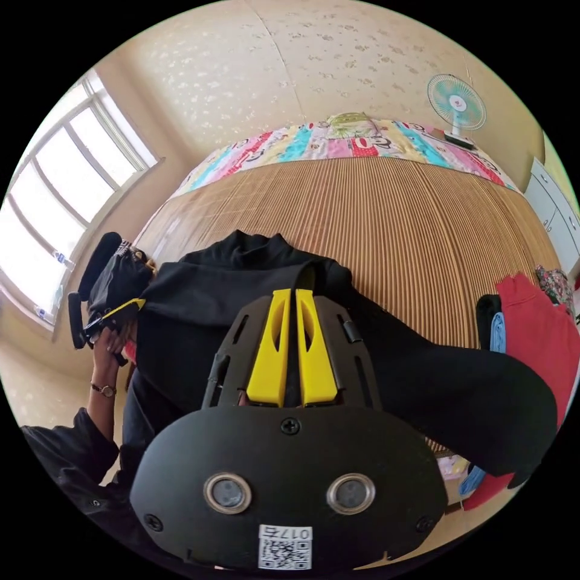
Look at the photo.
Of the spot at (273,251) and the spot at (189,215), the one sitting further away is the spot at (189,215).
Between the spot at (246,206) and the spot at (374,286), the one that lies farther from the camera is the spot at (246,206).
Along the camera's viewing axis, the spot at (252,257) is 38.9cm out.
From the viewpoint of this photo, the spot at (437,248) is 29.6cm away.
